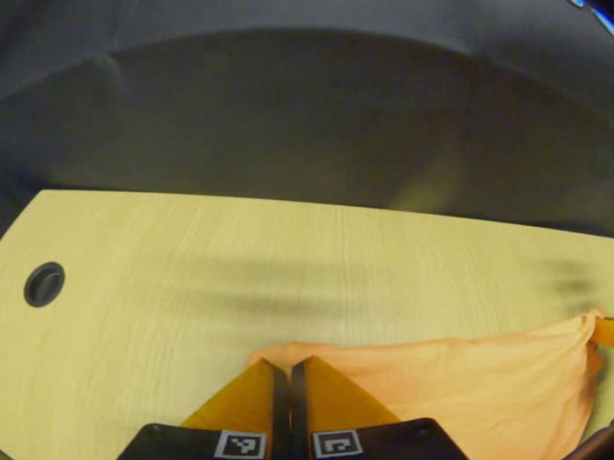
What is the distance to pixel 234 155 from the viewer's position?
0.235 meters

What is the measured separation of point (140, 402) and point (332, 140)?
10.95 inches

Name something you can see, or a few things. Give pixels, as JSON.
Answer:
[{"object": "pale wooden table", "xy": [148, 279]}, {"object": "peach-coloured shirt", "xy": [472, 388]}]

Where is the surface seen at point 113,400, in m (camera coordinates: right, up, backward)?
(-0.143, -0.147, -0.134)

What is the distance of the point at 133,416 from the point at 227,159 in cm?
25.9

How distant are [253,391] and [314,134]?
205 mm

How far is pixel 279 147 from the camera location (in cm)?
22.7

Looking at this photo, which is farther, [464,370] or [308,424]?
[464,370]

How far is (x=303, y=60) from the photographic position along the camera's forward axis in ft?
0.526

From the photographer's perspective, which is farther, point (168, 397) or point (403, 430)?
point (168, 397)

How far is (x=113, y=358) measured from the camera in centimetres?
15.8

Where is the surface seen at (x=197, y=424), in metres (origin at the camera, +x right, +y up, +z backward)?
(-0.036, -0.077, -0.069)

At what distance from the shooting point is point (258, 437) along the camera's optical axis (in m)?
0.061

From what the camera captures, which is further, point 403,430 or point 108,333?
point 108,333

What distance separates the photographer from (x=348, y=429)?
0.067m

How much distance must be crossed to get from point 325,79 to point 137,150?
0.189m

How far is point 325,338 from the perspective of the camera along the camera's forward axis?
191 millimetres

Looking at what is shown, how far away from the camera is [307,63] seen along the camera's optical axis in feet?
0.532
